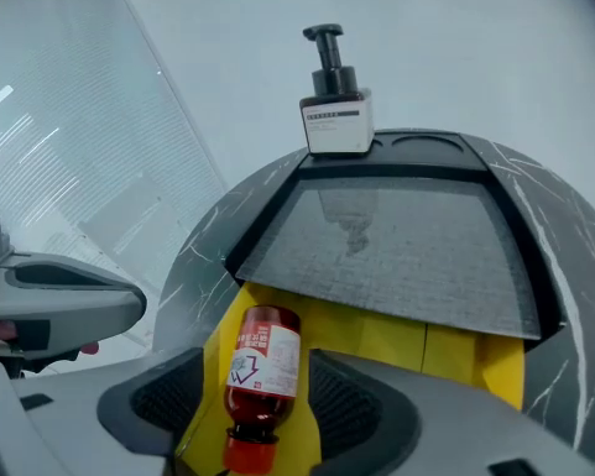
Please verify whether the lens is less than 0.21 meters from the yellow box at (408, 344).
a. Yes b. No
a.
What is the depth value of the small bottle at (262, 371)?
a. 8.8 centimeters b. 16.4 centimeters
a.
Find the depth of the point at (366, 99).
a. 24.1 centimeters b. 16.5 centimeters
b.
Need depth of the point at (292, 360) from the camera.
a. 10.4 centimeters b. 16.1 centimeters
a.
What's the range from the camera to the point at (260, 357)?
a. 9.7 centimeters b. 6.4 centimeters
a.
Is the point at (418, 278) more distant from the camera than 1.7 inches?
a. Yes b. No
a.
